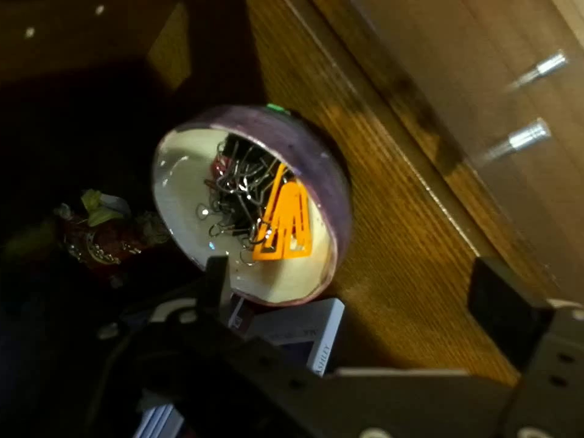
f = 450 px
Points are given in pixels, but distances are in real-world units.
**Question:** What's the as-the-crow-flies distance from the spot at pixel (x=471, y=32) to the spot at pixel (x=371, y=299)? Roughly is fine.
**Answer:** 7 inches

**Question:** Of the spot at pixel (x=488, y=385) and the worktop located at (x=404, y=261), which has the smaller depth?
**Answer:** The spot at pixel (x=488, y=385)

**Question:** Measure the straight-line distance from the spot at pixel (x=484, y=299) to the worktop located at (x=404, y=261). Roughly is fine.
**Answer:** 4 inches

**Question:** am i right that the spot at pixel (x=484, y=299) is further from camera than the spot at pixel (x=371, y=299)
True or false?
**Answer:** False

